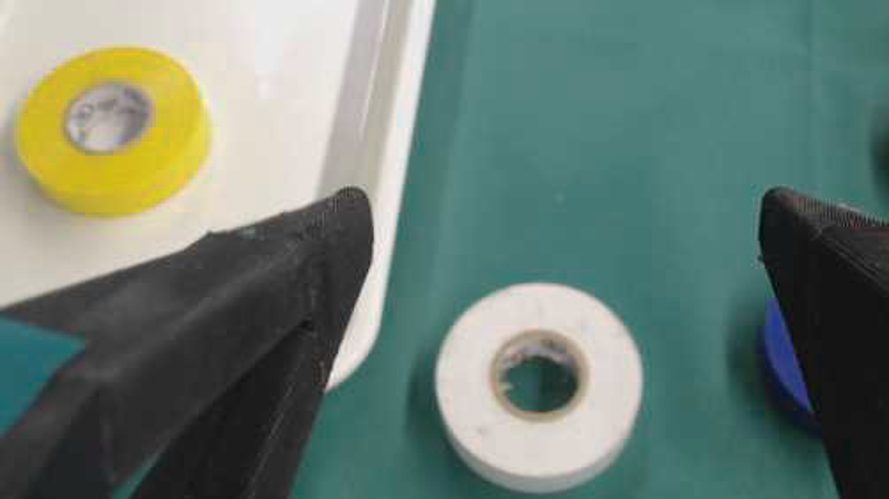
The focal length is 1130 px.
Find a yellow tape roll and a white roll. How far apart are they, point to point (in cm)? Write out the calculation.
Yellow tape roll: pixel (112, 130), depth ≈ 47.4 cm
White roll: pixel (525, 450), depth ≈ 40.1 cm
Difference across the image ≈ 21.1 cm
Depth difference = 47.4 − 40.1 = 7.3 cm
Distance = √(difference across the image² + depth difference²) = √(21.1² + 7.3²) = 22.3 cm
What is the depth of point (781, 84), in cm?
51.5
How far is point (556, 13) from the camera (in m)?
0.53
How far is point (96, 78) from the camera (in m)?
0.47
